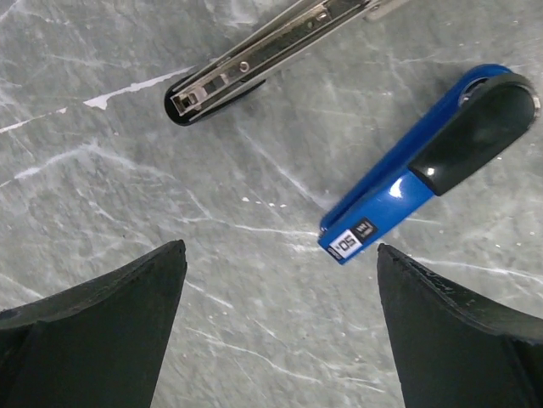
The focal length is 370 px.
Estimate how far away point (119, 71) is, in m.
0.270
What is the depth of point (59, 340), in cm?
7.0
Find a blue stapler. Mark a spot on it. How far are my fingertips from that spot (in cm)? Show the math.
Where the fingertips would meet: pixel (280, 249), depth: about 14.9 cm
Blue stapler: pixel (484, 114), depth: about 16.8 cm
Ahead = object depth - fingertip depth = 16.8 - 14.9 = 1.9 cm
Right of the fingertips: about 9.4 cm
Down from the fingertips: about -6.0 cm
Straight-line distance = sqrt(ahead^2 + right^2 + down^2) = sqrt(1.9^2 + 9.4^2 + (-6.0)^2) = 11.3 cm
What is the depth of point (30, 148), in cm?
31.3
